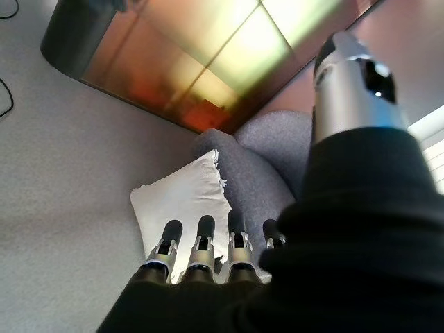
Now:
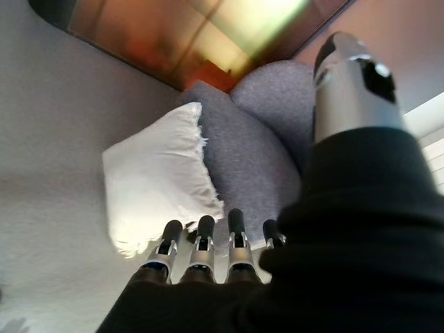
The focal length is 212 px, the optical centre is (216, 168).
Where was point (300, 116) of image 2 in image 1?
[291, 151]
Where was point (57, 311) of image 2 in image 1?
out of view
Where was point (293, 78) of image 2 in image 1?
[286, 122]
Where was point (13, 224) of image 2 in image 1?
[66, 275]
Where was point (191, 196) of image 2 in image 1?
[224, 235]
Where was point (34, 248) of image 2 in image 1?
[86, 295]
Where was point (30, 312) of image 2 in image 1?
out of view
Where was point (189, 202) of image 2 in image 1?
[223, 240]
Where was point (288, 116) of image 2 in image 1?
[282, 150]
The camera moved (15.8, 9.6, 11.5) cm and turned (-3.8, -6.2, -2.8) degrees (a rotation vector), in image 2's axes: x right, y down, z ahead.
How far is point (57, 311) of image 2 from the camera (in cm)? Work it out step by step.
Match in image 1: out of view, so can't triangulate
Estimated depth: about 53.6 cm
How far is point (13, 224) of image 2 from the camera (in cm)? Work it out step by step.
Match in image 1: (66, 275)
Lens distortion: small
Without the rotation = (66, 275) rotated by (3.8, 6.2, 2.8) degrees = (98, 245)
Disparity in x = 98 - 13 = 85 px
Pixels from centre = 98 - 216 = -118 px
Depth = (focal length * move right - pixels from centre * move ahead) / disparity = (212 * 15.8 - (-118) * 11.5) / 85 = (3349.6 - (-1357)) / 85 = 4706.6 / 85 = 55.4 cm
